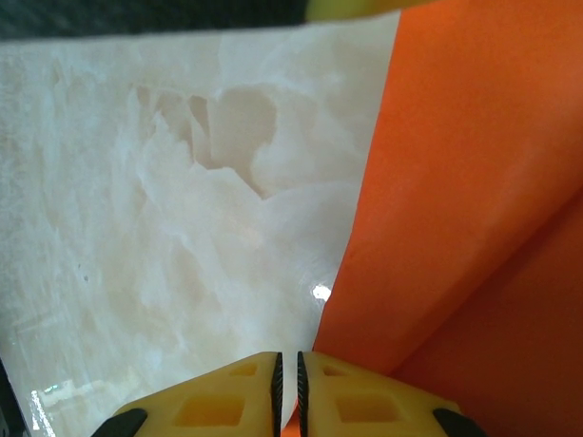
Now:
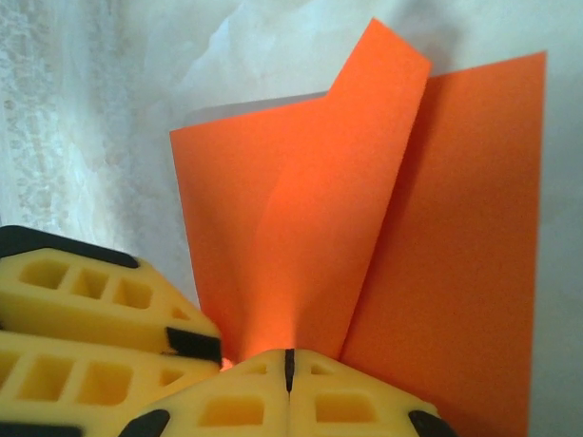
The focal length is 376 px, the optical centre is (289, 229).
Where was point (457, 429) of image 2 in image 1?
on the gripper
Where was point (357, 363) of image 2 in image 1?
moved
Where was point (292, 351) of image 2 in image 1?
on the gripper
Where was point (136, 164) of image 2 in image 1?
out of view
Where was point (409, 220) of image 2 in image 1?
moved
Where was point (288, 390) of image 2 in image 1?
on the gripper
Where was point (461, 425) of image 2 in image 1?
moved
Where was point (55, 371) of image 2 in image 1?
out of view
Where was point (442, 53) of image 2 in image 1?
out of view
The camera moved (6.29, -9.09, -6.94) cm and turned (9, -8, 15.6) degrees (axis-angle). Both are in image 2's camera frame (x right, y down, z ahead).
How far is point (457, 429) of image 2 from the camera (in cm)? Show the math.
Match in image 1: it moves with the camera, so can't triangulate
Depth by eye ≈ 6.6 cm
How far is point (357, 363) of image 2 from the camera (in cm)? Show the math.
Match in image 1: it moved, so can't triangulate
Depth by eye ≈ 8.1 cm
